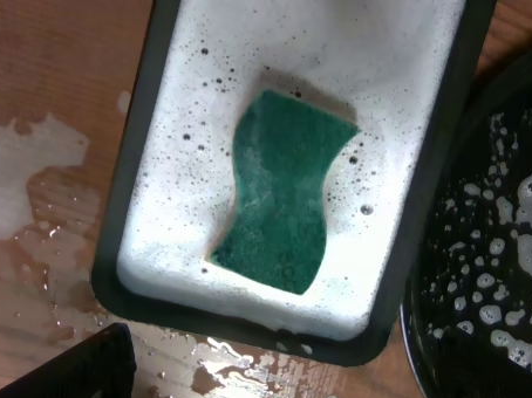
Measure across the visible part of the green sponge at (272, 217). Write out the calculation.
True size: about 11.6 cm
Edge pixels: (255, 280), (304, 103)
Size in pixels = sqrt((304 - 255)^2 + (280 - 103)^2) = 184 px
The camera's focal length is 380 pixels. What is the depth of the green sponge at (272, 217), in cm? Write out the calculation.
Depth = focal length * true size / size in pixels = 380 * 11.6 / 184 = 24.0 cm
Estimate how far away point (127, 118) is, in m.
0.234
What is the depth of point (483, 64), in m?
0.266
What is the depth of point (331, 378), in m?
0.289
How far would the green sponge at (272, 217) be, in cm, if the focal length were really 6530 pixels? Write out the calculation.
Depth = focal length * true size / size in pixels = 6530 * 11.6 / 184 = 411.7 cm
